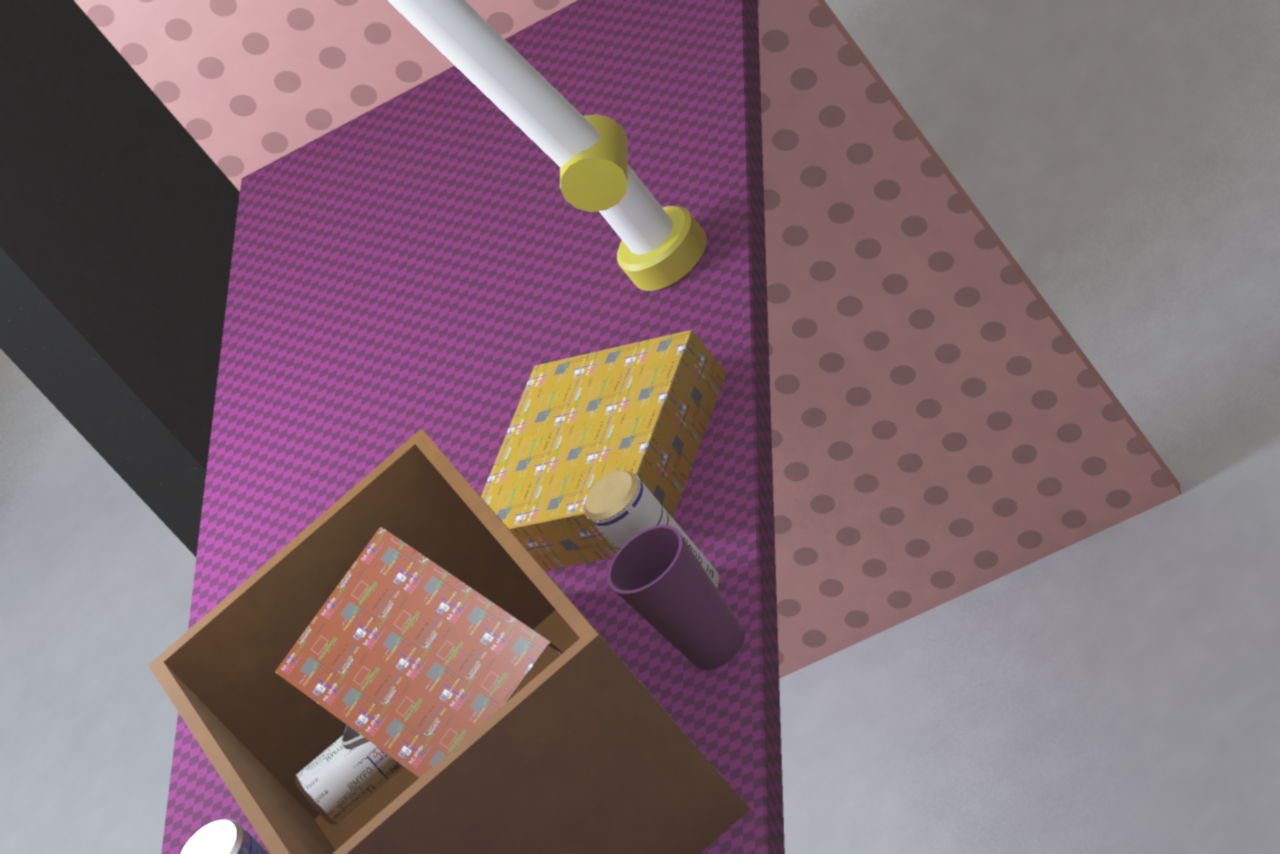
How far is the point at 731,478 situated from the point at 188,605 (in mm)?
2250

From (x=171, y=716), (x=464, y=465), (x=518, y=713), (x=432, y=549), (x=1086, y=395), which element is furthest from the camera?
(x=171, y=716)

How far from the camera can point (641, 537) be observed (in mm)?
3605

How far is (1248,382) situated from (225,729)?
5.511 feet

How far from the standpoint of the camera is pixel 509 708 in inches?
132.08

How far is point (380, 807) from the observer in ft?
12.291

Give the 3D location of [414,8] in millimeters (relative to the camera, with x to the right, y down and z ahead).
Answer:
(-196, -365, 3865)

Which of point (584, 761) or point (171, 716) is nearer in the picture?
point (584, 761)

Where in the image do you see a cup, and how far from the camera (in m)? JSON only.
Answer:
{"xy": [676, 596], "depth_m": 3.563}

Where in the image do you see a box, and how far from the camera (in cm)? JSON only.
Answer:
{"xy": [599, 437], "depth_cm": 383.5}

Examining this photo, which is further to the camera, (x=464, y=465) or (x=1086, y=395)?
(x=1086, y=395)

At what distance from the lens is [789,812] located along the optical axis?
4932 mm

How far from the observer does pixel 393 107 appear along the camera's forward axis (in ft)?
14.977

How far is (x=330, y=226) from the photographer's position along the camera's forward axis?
447.1 cm

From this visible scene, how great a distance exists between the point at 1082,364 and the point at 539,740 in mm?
1566

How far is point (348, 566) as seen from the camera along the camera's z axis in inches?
145.77

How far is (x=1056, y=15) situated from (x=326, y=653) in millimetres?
2413

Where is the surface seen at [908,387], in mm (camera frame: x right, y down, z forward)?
(292, -43, 4826)

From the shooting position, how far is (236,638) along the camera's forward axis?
12.102 ft
